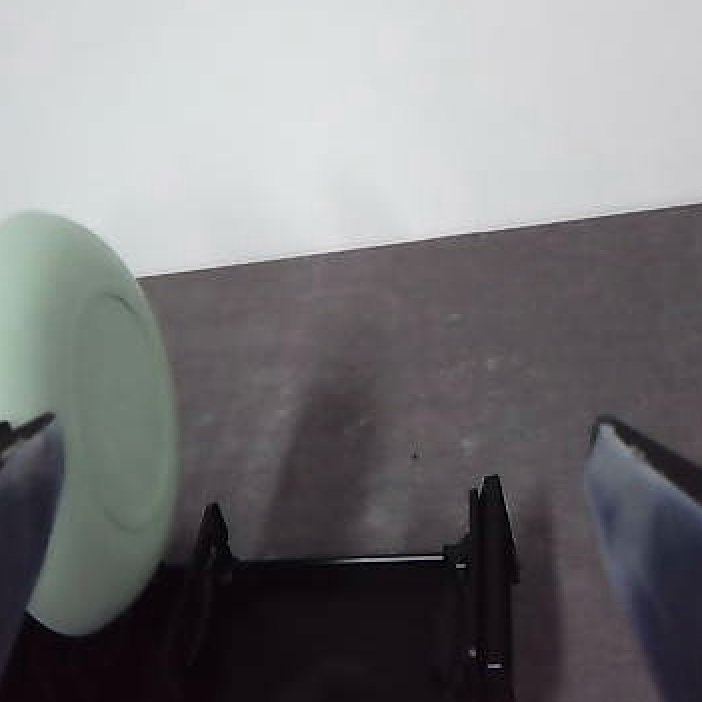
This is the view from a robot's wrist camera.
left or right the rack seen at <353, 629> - Right.
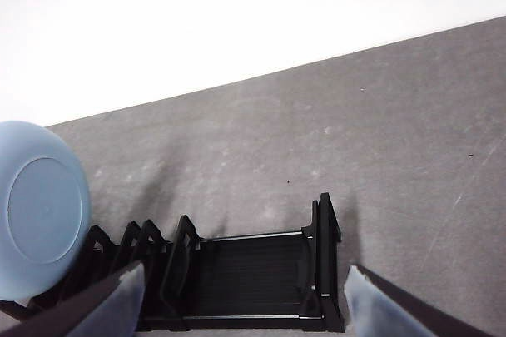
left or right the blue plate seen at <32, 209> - Left.
